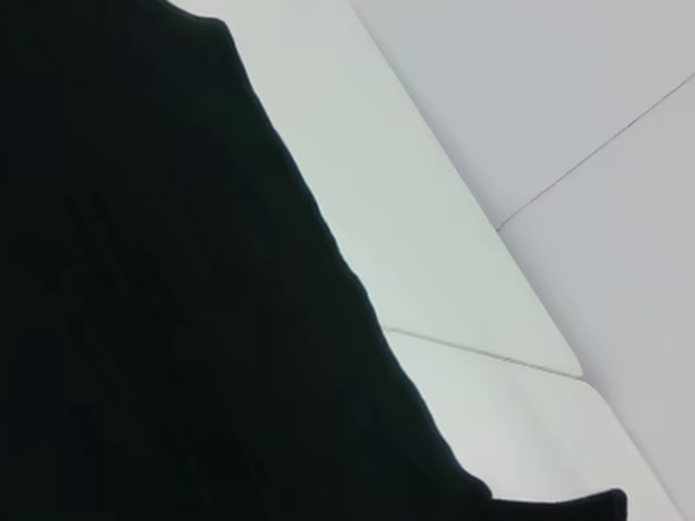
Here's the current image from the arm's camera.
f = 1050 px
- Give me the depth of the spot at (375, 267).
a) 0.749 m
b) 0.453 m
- a
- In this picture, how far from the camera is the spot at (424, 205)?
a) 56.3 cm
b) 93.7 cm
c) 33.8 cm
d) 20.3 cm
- b
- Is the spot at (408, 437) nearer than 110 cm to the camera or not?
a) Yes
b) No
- a
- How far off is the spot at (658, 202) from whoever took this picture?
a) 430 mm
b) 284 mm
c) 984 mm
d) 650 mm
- c
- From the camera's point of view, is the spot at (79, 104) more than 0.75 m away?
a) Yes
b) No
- b
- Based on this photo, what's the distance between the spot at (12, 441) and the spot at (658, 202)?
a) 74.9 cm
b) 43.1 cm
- a
